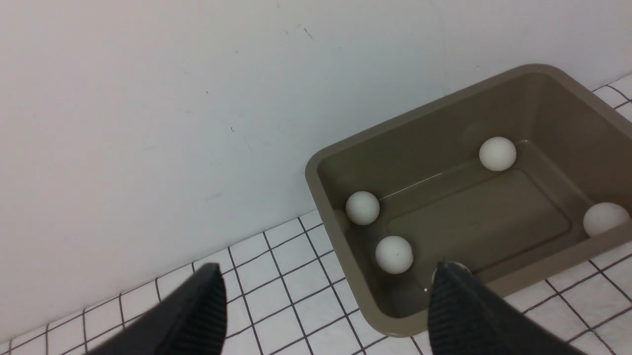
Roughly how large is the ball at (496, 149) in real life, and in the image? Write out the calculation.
Real size ≈ 3.9 cm
Opposite edges: (493, 137), (502, 170)
Size in the image = √((502 - 493)² + (170 - 137)²) = 34 px
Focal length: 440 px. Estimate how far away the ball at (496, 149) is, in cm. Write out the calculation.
Depth = focal length · real size / size in the image = 440 · 3.9 / 34 = 50.5 cm
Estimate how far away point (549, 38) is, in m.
0.492
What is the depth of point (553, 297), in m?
0.426
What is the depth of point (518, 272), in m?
0.358
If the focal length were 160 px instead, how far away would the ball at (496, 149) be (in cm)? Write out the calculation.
Depth = focal length · real size / size in the image = 160 · 3.9 / 34 = 18.4 cm
